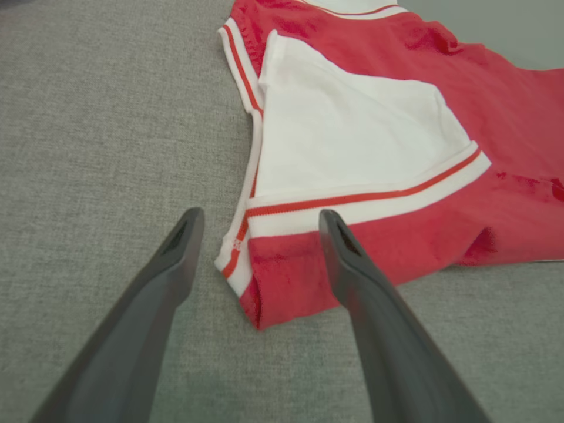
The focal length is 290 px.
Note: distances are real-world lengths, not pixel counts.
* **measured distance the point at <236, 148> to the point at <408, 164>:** 3.7in
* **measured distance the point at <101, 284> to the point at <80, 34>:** 5.7in
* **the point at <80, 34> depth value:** 5.8in
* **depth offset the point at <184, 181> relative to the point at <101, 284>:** 1.0in
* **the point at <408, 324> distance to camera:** 2.7in
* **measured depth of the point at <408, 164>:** 6.4in
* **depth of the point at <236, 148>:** 5.8in
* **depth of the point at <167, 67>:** 6.1in
